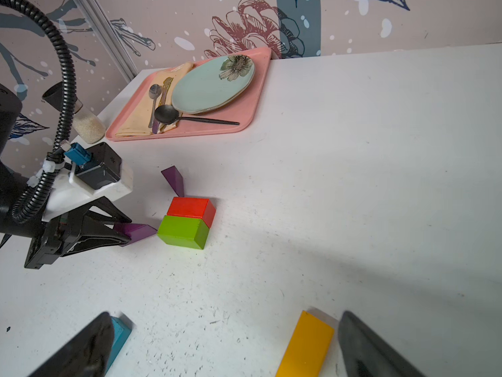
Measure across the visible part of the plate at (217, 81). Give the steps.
Real size ≈ 19.5 cm
Edges: (173, 105), (253, 63)
Size in the image = sqrt((253 - 173)^2 + (105 - 63)^2) = 90 px
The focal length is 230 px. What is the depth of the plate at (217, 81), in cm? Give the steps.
Distance from the camera = focal length * real size / size in the image = 230 * 19.5 / 90 = 49.8 cm
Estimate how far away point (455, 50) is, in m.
0.353
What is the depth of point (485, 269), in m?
0.199
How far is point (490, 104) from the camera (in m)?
0.285
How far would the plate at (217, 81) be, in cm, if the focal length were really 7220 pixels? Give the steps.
Distance from the camera = focal length * real size / size in the image = 7220 * 19.5 / 90 = 1564.3 cm
